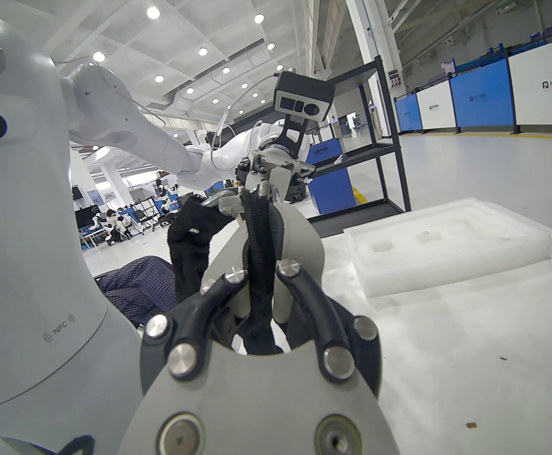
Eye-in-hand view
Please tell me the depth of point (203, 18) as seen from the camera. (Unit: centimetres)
Estimated at 404.9 centimetres.
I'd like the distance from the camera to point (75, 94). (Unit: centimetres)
Around 30.3 centimetres.
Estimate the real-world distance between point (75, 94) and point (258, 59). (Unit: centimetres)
Around 737.5 centimetres.
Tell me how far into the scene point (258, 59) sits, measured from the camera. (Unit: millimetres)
Roughly 6027 millimetres from the viewpoint.
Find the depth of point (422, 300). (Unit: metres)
0.316 metres, roughly.
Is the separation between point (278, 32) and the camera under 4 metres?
no
